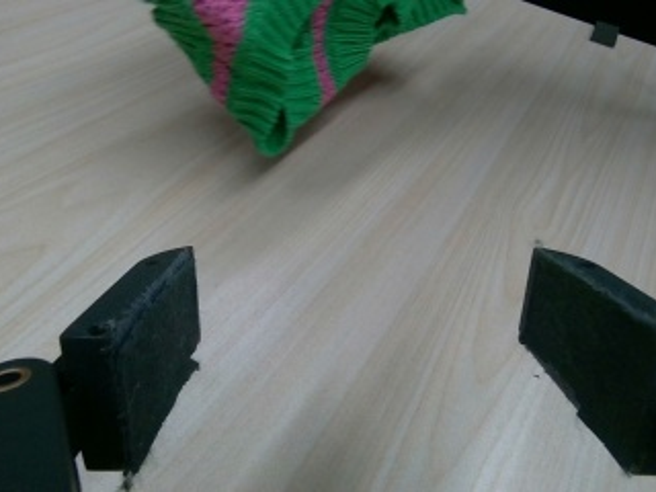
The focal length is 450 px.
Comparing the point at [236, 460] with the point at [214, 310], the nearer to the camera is the point at [236, 460].
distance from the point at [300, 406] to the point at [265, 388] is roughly 1.3 centimeters
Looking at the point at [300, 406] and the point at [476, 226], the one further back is the point at [476, 226].
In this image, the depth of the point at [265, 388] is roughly 15.1 centimeters.
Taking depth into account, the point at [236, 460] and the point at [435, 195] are 15.3 centimeters apart.
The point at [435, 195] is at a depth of 22.6 centimeters.
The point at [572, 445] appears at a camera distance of 15.3 centimeters.
